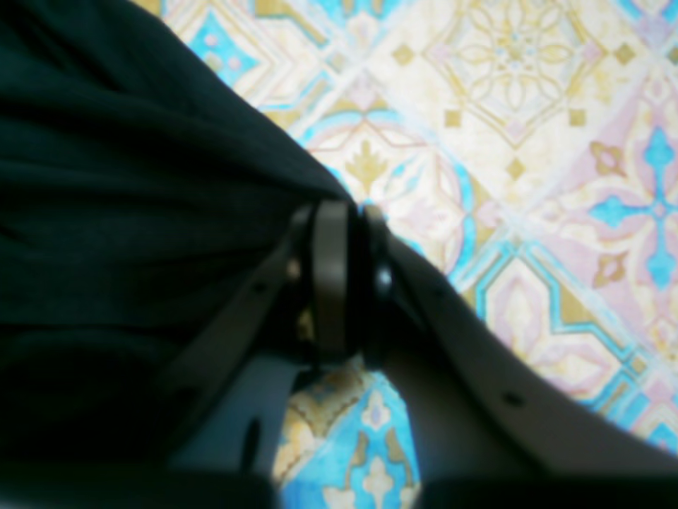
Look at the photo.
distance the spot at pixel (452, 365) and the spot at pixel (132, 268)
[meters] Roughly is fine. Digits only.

0.12

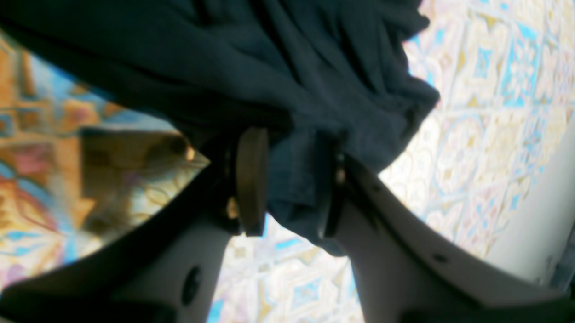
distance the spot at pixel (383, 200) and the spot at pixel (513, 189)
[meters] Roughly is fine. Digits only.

0.41

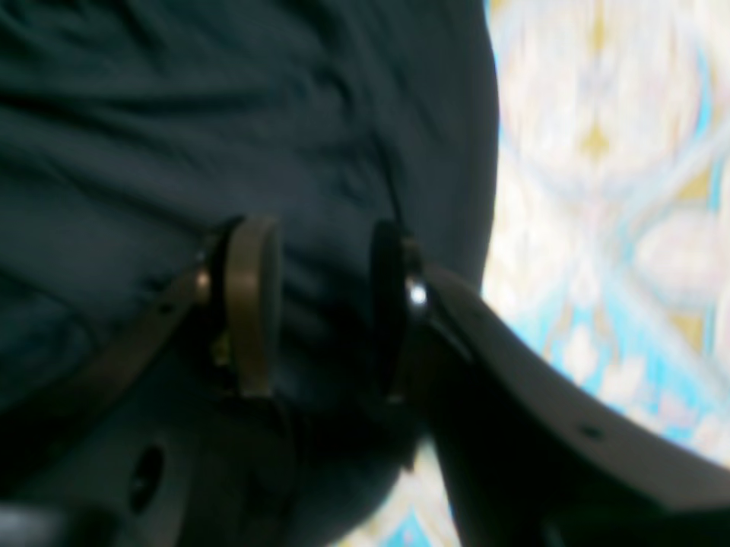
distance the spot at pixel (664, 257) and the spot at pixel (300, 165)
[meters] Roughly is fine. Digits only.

0.15

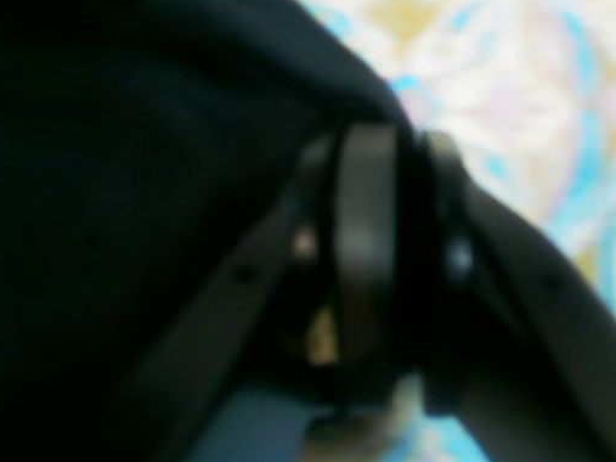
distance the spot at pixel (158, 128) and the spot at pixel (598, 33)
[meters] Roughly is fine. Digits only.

0.10

